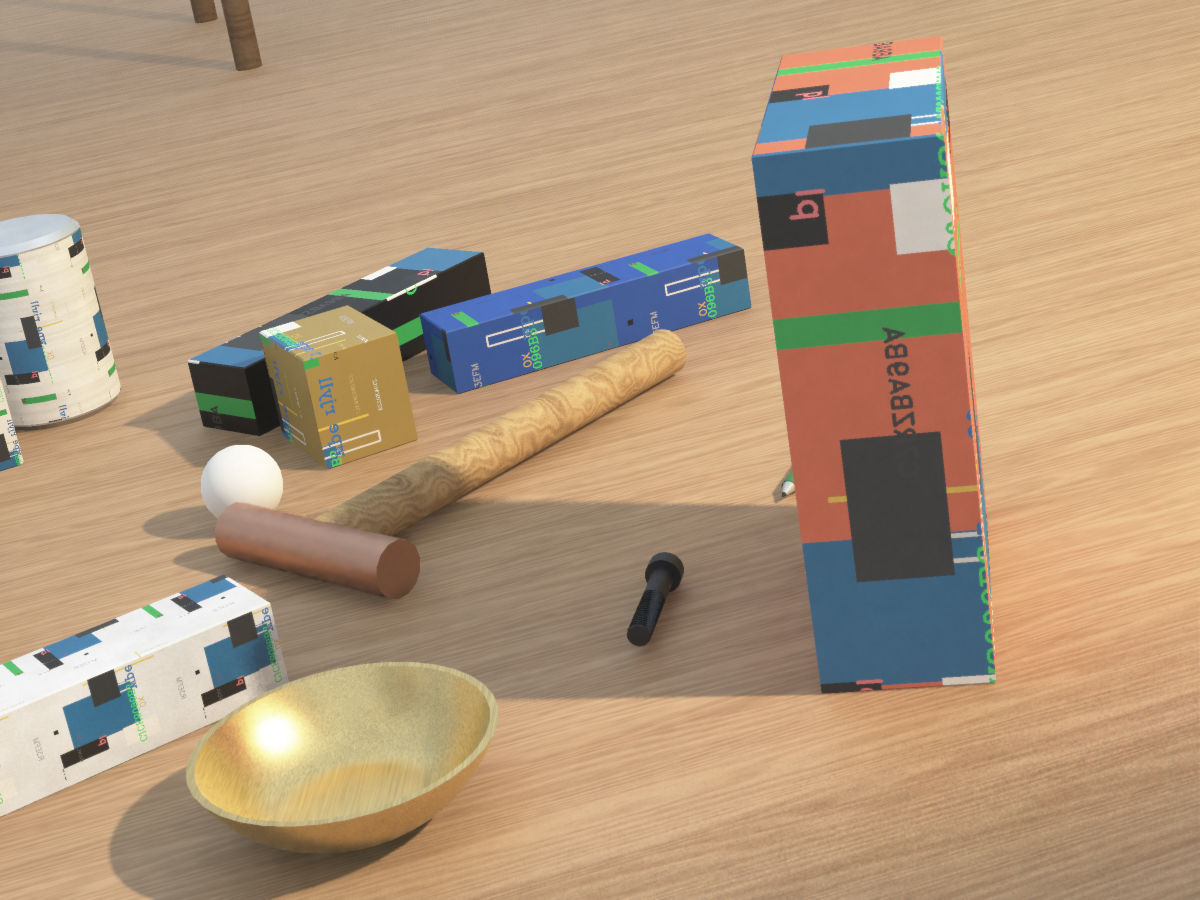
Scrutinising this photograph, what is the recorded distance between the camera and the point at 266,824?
27.57 inches

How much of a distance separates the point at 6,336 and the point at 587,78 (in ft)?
2.671

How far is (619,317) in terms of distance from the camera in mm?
1181

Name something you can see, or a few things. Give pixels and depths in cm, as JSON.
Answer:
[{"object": "box", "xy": [877, 365], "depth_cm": 72.9}, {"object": "bolt", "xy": [654, 595], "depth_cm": 85.7}]

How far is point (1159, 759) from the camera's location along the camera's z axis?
0.707 meters

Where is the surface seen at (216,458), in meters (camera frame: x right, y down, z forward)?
(-0.185, 0.004, 1.011)

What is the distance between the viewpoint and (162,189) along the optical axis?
68.26 inches

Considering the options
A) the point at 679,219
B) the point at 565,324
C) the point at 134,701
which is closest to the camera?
the point at 134,701

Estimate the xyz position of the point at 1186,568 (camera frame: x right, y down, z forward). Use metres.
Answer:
(0.233, 0.047, 0.832)

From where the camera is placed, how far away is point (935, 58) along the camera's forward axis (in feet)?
2.620

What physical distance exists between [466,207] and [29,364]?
425 mm

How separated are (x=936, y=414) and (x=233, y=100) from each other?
1.433 m

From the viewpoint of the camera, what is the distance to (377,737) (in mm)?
789

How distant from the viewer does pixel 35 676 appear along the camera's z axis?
80.9cm

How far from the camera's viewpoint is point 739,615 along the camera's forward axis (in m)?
0.854

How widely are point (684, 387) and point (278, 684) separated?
338 mm

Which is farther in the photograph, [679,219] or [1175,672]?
[679,219]

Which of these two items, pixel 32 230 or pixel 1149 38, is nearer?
pixel 32 230
